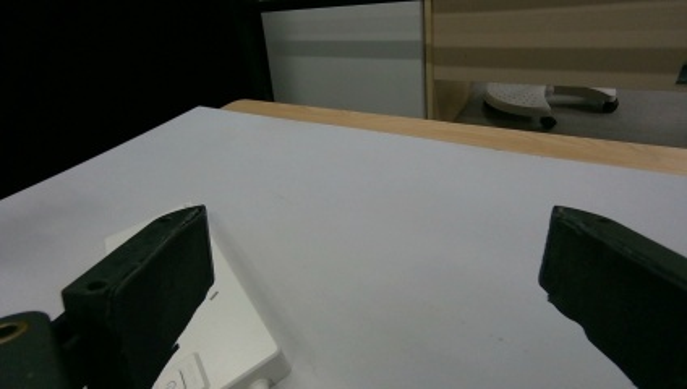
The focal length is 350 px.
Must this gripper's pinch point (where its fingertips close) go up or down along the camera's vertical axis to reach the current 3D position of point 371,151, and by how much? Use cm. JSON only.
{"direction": "up", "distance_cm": 6.0}

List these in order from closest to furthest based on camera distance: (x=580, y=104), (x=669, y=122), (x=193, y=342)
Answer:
(x=193, y=342)
(x=669, y=122)
(x=580, y=104)

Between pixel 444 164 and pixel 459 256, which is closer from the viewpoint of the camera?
pixel 459 256

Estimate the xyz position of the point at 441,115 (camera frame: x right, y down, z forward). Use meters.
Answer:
(0.471, -0.374, 1.683)

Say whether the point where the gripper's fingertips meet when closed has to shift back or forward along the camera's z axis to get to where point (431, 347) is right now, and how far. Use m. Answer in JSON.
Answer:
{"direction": "forward", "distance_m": 0.108}

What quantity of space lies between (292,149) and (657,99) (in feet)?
6.725

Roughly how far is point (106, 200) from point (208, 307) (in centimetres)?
29.4

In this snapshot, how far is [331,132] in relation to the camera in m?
0.508

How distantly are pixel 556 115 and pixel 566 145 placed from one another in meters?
1.537

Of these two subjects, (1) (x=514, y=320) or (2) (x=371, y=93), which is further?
(2) (x=371, y=93)

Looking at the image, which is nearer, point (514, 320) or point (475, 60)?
point (514, 320)

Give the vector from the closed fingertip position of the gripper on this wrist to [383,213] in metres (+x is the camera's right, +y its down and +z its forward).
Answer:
(0.030, 0.012, 0.226)

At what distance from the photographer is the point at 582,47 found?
3.935 ft

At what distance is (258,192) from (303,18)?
4.708ft

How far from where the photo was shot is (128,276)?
0.204 feet

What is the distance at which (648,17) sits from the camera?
42.15 inches

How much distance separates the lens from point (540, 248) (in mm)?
274

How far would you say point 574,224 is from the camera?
0.260 ft

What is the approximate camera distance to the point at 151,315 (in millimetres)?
67

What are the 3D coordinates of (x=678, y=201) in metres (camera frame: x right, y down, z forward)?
(0.282, 0.006, 0.295)

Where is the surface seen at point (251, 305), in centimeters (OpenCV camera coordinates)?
(-6.2, 7.6, 23.9)

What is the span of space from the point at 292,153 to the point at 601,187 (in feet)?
1.129

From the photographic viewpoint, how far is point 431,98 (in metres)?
1.535

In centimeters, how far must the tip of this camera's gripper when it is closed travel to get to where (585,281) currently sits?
5.8

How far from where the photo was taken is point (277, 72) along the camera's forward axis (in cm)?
180.7

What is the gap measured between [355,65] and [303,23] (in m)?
0.309

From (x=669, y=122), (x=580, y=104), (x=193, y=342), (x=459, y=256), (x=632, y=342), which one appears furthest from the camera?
(x=580, y=104)
